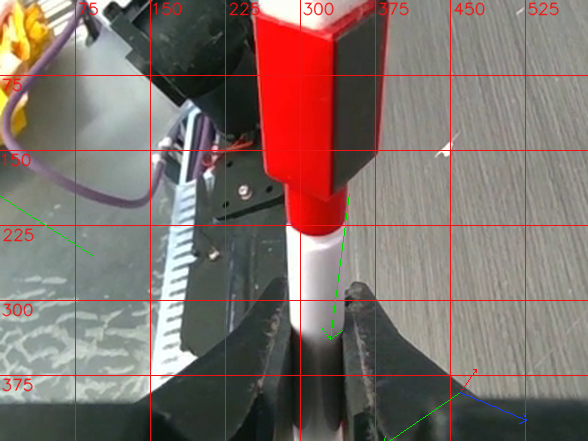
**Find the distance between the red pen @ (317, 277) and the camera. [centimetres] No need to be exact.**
10

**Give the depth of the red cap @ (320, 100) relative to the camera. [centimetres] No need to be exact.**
7

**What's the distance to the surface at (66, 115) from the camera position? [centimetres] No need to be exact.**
76

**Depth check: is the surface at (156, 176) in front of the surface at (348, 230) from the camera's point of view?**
nope

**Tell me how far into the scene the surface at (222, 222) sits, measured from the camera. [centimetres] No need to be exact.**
52

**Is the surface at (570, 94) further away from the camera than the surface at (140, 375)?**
nope

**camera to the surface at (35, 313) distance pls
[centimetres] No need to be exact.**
59

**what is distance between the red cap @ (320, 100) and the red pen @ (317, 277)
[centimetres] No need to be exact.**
4

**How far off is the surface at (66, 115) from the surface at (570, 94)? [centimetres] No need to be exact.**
56

